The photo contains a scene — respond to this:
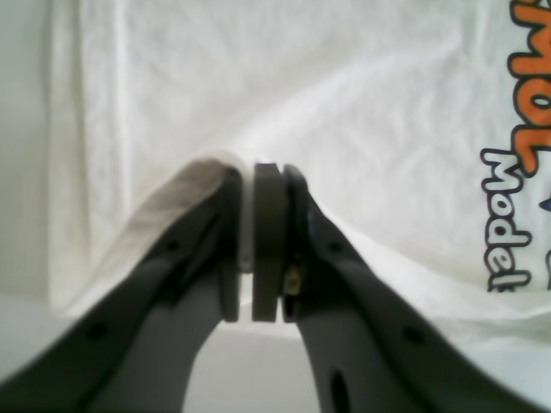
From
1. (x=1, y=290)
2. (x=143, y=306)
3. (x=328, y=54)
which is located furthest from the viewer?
(x=328, y=54)

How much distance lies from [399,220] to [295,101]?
0.084m

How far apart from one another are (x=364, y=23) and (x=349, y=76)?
36mm

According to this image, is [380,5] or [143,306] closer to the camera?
[143,306]

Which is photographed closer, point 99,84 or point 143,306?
point 143,306

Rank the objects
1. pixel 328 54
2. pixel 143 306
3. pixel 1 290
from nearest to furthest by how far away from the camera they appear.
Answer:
pixel 143 306
pixel 1 290
pixel 328 54

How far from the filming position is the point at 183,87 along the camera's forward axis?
168mm

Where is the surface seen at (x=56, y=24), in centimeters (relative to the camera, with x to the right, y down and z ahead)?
(-9.2, -7.7, 15.0)

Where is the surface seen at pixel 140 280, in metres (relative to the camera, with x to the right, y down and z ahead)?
(-0.027, 0.015, 0.072)

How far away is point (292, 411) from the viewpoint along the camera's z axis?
7.02 inches

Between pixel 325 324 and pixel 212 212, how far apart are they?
0.040 metres

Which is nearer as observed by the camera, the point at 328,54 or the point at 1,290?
the point at 1,290

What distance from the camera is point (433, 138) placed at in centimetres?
20.9

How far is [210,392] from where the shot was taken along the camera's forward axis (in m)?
0.164

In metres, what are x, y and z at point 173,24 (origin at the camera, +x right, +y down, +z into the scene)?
(-0.047, -0.083, 0.167)

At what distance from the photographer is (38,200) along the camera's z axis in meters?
0.143

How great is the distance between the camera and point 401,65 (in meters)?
0.204

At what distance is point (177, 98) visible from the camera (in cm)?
16.7

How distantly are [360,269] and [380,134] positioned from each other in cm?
13.1

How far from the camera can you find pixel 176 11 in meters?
0.167

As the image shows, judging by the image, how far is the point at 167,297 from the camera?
0.071 metres

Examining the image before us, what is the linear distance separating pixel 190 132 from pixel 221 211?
8.5 cm

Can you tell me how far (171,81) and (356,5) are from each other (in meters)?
0.113
